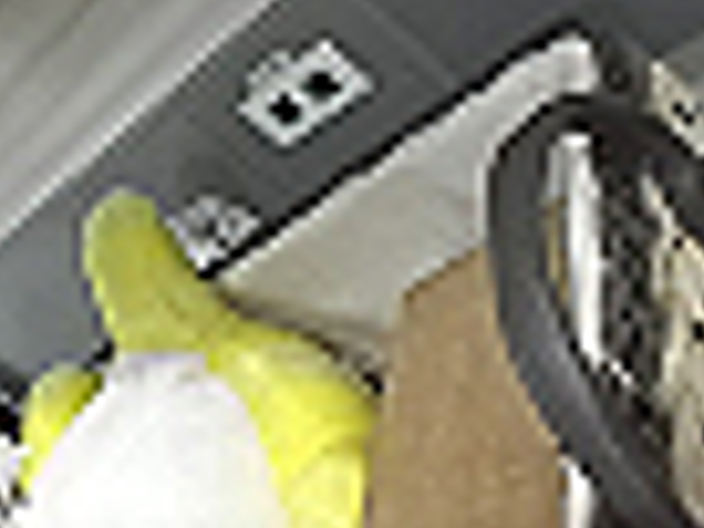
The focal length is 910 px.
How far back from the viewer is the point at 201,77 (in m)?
0.451

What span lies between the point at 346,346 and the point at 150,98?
0.666 feet

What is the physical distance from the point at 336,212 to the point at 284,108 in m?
0.099

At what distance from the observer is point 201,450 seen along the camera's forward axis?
13.43 inches

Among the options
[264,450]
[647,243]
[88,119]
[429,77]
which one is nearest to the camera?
[647,243]

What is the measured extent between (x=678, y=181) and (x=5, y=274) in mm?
543

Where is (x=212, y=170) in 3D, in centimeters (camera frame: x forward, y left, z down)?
(50.1, 7.9, -5.2)

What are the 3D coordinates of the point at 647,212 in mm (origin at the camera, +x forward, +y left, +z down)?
(252, -79, -14)

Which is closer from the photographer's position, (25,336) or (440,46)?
(440,46)

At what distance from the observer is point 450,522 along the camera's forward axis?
23.9cm

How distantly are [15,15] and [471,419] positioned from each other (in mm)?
388

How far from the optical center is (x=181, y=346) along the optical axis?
0.371 m

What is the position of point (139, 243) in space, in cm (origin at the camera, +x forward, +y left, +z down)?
(40.7, 9.7, -1.0)

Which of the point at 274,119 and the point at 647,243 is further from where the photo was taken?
the point at 274,119

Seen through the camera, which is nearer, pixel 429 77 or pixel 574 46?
pixel 574 46

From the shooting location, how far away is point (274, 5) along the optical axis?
41.4 cm

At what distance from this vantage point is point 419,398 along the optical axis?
0.948 ft

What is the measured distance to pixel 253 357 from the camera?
350 millimetres

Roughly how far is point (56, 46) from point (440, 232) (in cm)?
28.0

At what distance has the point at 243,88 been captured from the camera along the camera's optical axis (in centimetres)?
44.9

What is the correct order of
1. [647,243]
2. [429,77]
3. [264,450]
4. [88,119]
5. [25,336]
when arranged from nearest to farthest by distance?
[647,243]
[264,450]
[429,77]
[88,119]
[25,336]

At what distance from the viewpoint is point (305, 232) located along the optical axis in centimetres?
38.9

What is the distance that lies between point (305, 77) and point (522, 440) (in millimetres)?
250
